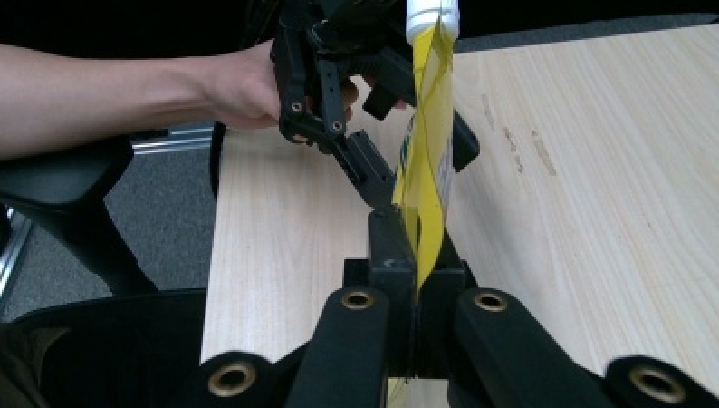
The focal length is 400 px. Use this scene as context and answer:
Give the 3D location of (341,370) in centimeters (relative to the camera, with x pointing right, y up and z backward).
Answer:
(-0.2, -2.3, -5.4)

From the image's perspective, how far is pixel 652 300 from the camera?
27.2 cm

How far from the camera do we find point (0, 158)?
0.320 m

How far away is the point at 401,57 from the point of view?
0.247 metres

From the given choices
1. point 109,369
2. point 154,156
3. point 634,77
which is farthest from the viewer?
point 154,156

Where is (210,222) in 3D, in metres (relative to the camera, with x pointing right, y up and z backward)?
(-0.412, -0.050, -1.094)

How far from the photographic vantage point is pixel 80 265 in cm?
106.6

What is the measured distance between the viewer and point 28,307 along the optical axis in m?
1.013

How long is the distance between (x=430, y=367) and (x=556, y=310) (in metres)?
0.233

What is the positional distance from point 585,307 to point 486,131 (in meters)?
0.171

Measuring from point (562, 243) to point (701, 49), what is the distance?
0.931 feet

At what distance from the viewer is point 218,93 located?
0.990ft

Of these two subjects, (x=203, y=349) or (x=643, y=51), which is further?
(x=643, y=51)

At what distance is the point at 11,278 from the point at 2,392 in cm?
99.0

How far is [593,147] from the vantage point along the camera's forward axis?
0.344 metres

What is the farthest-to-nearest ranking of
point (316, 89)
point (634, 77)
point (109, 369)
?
point (634, 77) → point (109, 369) → point (316, 89)

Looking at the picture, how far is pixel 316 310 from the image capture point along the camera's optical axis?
0.944 ft

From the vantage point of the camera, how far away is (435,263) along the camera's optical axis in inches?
3.18

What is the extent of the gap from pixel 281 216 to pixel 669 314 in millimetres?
293

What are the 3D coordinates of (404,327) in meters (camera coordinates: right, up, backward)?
(0.009, -0.025, -0.079)

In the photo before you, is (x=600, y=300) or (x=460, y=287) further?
(x=600, y=300)

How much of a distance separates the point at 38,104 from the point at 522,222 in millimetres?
384

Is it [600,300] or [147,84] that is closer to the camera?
[600,300]
